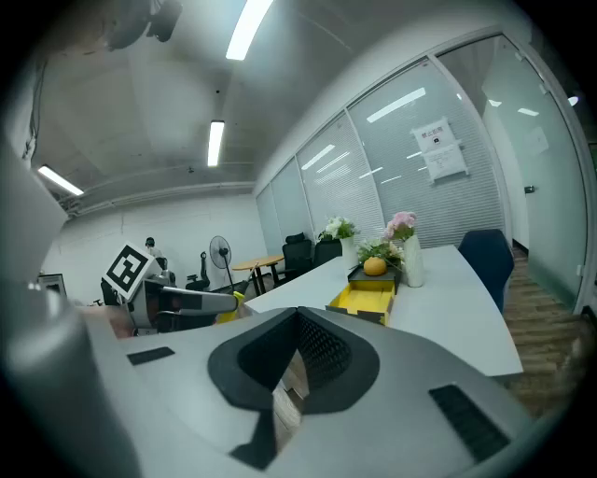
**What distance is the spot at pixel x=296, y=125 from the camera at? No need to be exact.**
2.0 m

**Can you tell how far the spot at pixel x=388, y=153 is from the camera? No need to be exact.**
1.1 m

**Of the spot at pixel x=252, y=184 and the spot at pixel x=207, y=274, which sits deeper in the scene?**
the spot at pixel x=252, y=184

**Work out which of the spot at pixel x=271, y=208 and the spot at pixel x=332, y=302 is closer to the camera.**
the spot at pixel x=332, y=302

